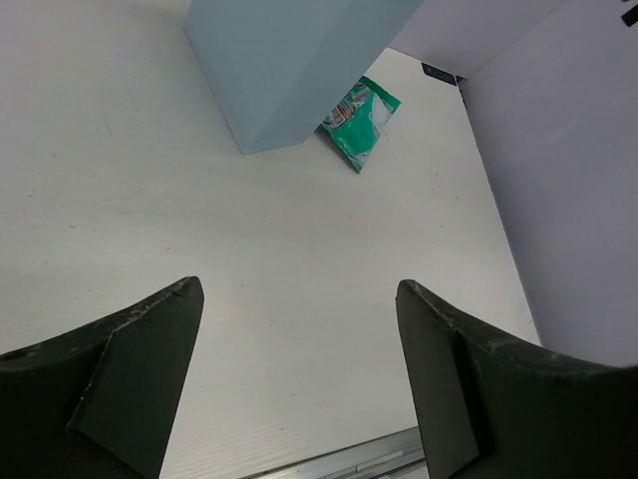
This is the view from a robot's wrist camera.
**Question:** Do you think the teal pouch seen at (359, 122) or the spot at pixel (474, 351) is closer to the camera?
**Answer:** The spot at pixel (474, 351).

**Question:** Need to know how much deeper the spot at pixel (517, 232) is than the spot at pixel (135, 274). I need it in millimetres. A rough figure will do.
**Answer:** 426 millimetres.

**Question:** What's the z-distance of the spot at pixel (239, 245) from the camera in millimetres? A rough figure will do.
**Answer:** 482 millimetres.

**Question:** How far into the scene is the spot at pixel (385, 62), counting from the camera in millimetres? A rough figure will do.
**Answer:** 782 millimetres.

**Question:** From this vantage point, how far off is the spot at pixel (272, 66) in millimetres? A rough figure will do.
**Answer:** 428 millimetres.

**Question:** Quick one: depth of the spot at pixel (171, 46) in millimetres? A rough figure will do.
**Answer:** 529 millimetres.

